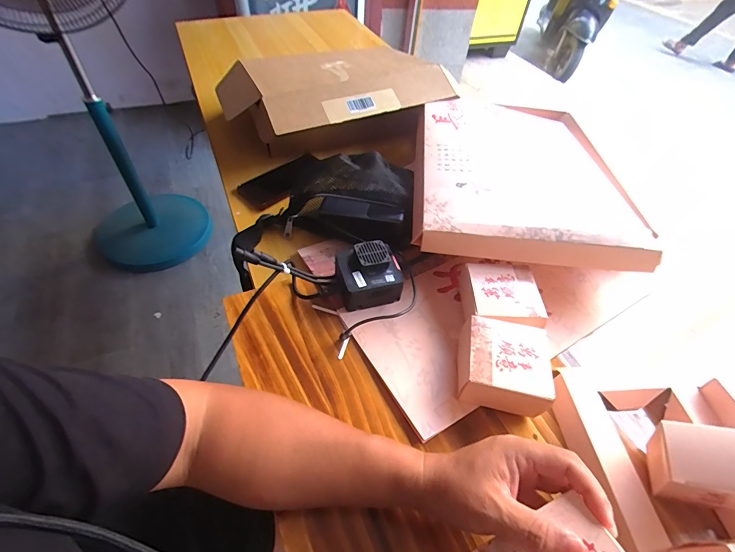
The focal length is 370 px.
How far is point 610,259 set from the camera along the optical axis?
0.48m

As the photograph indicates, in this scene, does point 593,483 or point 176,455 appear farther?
point 176,455

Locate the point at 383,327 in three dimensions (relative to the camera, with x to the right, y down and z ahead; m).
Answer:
(0.020, 0.066, 0.475)

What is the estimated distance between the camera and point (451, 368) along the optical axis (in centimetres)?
43.9

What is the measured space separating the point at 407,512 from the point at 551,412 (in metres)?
0.19

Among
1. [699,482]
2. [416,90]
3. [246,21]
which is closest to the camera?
[699,482]

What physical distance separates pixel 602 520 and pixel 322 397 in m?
0.27

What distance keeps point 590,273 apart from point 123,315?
1662mm

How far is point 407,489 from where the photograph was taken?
0.982 feet

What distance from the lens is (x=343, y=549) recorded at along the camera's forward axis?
0.33 m

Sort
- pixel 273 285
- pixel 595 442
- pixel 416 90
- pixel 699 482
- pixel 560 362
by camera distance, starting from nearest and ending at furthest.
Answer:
pixel 699 482 < pixel 595 442 < pixel 560 362 < pixel 273 285 < pixel 416 90

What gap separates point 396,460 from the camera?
1.020 feet

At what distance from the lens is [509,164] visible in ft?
1.94

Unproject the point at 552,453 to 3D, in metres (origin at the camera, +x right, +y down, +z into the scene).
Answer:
(0.140, 0.135, 0.281)

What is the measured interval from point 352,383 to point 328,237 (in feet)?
0.80

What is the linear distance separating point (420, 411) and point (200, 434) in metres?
0.22

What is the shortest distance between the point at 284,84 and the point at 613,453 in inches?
28.95

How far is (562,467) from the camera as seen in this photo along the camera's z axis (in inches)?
10.87

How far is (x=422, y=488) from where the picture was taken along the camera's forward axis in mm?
295

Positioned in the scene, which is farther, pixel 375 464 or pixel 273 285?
pixel 273 285

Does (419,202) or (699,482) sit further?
(419,202)

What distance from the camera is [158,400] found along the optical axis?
30.5cm

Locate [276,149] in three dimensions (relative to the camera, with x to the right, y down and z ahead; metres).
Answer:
(-0.168, -0.235, 0.688)
